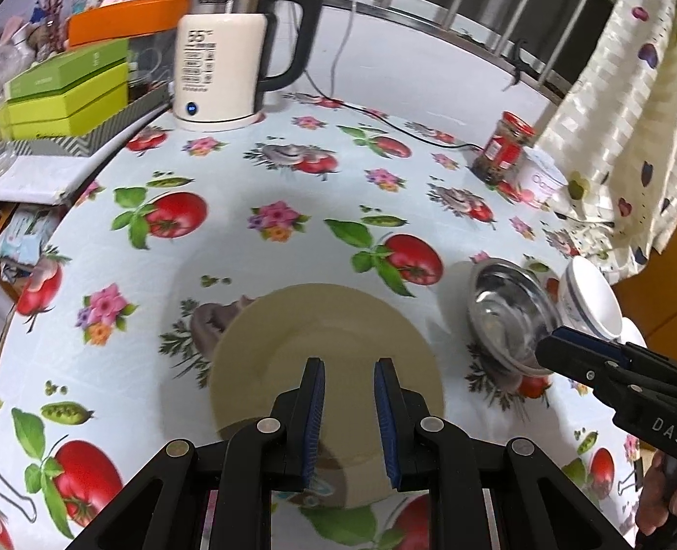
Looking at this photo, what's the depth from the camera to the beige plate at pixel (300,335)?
approx. 19.9 cm
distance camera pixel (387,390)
approx. 9.3 cm
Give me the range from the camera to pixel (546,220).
approx. 48.5 cm
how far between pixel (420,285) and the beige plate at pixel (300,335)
approx. 13.6 cm
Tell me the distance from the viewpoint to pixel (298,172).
approx. 34.6 cm
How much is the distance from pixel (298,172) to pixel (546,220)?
approx. 47.6 cm
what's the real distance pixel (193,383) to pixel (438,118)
approx. 74.1 cm
